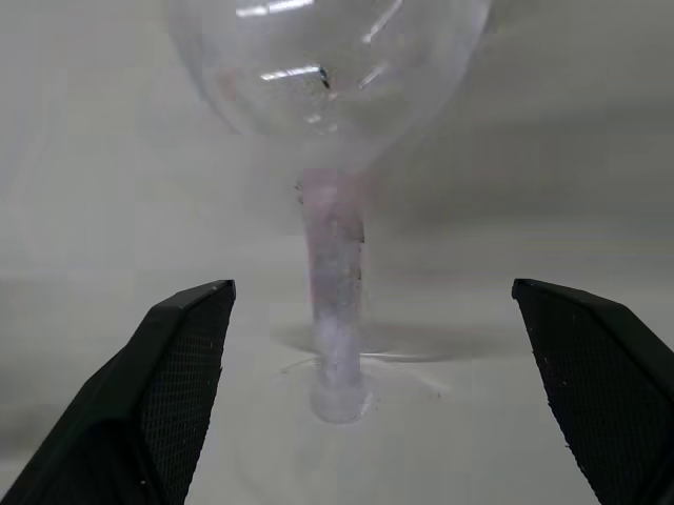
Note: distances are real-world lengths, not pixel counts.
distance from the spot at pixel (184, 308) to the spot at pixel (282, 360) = 10.3 cm
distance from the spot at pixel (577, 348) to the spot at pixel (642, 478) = 2.2 cm
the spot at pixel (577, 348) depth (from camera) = 7.8 cm
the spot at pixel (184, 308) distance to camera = 7.7 cm
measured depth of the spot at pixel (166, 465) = 6.5 cm
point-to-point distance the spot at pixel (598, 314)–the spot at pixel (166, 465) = 7.8 cm
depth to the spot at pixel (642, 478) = 6.2 cm
